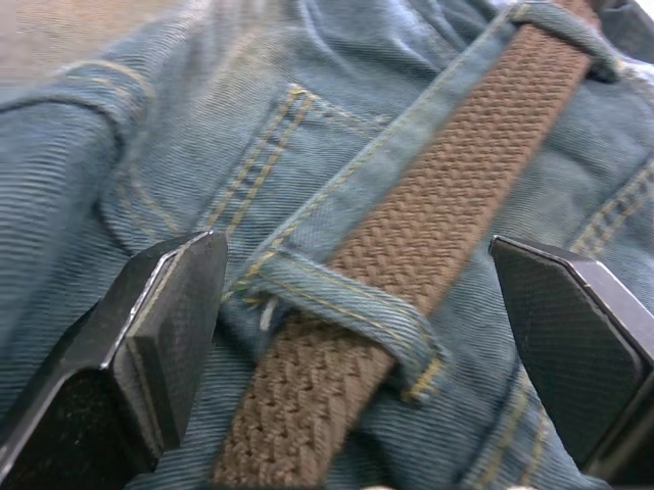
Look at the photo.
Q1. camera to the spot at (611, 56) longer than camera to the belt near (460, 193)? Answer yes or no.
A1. Yes

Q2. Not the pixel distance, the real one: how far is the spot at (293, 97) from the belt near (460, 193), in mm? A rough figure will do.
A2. About 69 millimeters apart.

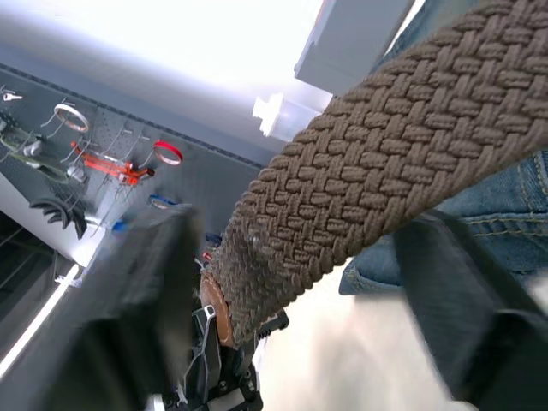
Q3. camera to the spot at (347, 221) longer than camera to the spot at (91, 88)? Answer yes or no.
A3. No

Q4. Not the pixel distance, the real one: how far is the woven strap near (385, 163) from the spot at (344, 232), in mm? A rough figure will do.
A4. About 18 millimeters apart.

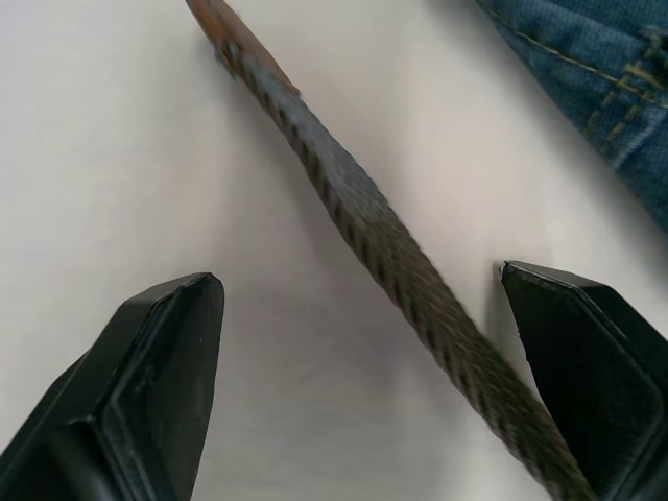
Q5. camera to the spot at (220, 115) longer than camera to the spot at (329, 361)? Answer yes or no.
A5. Yes

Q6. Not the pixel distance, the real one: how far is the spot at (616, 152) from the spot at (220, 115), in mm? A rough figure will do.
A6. About 106 millimeters apart.

